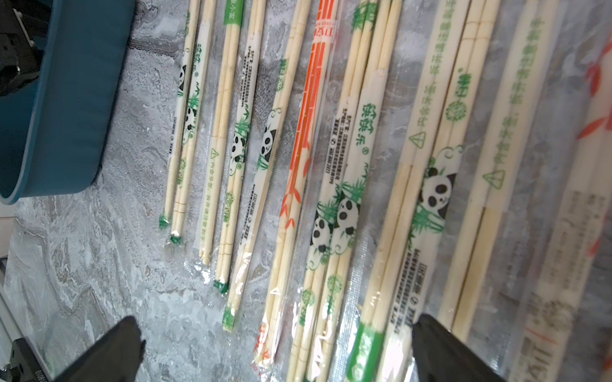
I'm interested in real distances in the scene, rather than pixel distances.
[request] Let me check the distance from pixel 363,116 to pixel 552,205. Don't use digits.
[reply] Seventy-nine millimetres.
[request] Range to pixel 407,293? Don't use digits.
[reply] One hundred thirty-four millimetres.
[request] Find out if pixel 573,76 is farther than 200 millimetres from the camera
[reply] No.
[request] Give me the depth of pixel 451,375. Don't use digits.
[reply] Eighty-eight millimetres.
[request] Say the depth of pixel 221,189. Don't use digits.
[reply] One hundred ninety-five millimetres.
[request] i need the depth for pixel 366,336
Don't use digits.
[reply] One hundred forty-two millimetres.
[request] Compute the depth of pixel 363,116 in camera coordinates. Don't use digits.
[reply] One hundred forty-two millimetres.
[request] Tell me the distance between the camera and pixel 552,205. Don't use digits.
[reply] One hundred thirteen millimetres.
